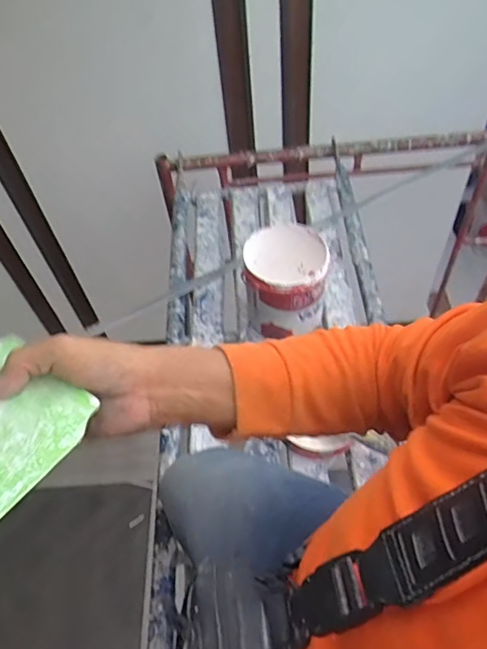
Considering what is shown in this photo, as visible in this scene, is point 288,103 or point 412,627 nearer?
point 412,627

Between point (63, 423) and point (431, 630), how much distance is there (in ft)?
0.805

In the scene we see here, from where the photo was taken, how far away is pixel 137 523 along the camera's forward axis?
2697 mm

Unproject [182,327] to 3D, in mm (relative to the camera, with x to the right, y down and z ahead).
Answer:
(-144, 8, 1198)

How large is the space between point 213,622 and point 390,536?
0.119 metres

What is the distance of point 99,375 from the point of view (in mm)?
363

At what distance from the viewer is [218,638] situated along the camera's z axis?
29.2cm

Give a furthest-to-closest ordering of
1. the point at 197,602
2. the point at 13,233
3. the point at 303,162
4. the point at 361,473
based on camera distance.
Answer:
the point at 13,233, the point at 303,162, the point at 361,473, the point at 197,602

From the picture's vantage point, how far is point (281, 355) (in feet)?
1.406

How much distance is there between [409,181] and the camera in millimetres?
1672

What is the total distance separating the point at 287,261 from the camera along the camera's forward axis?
1161 mm

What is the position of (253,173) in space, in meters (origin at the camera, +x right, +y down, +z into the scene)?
(0.035, -0.537, 1.804)

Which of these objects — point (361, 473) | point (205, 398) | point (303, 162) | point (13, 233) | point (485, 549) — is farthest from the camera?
point (13, 233)

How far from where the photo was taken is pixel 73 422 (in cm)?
34.1

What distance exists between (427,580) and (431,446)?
76mm

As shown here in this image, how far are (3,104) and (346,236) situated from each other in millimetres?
1312

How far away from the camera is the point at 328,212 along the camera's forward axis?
1399mm

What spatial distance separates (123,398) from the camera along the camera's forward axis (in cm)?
37.1

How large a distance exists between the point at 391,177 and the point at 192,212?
2.238 feet

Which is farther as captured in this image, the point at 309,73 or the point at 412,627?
the point at 309,73

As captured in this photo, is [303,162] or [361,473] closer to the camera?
[361,473]

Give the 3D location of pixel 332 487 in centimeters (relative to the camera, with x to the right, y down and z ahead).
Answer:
(11.9, 21.8, 67.6)

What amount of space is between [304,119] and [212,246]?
941mm
